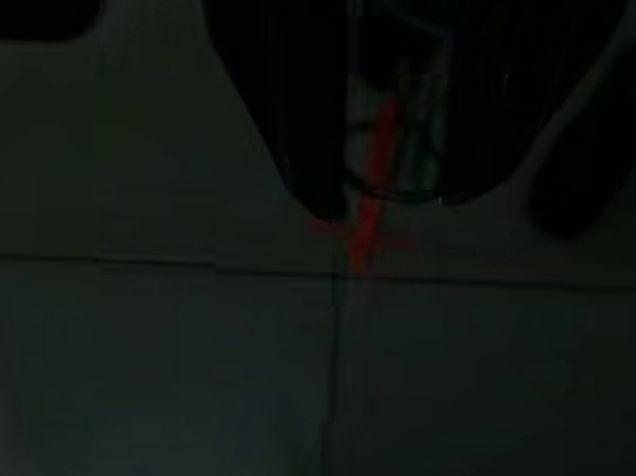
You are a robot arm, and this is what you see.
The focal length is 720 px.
**In three-dimensional space, how far apart are the spot at pixel x=216, y=252 and the spot at pixel x=312, y=446?**
20.0 centimeters

**Let me know the depth of the spot at pixel x=323, y=268.**
65.0 centimeters

**Estimate the depth separation of the spot at pixel x=323, y=377 relative to the spot at pixel x=292, y=163.**
56.1 centimeters

**How far apart, point to point, are the spot at pixel x=323, y=268 and the spot at pixel x=305, y=399?**
12.2 centimeters

**Is the spot at pixel x=216, y=252 out past 100 centimeters from the camera?**
no

**What distance separates the spot at pixel x=305, y=399 from the camera?**
65.6 centimeters

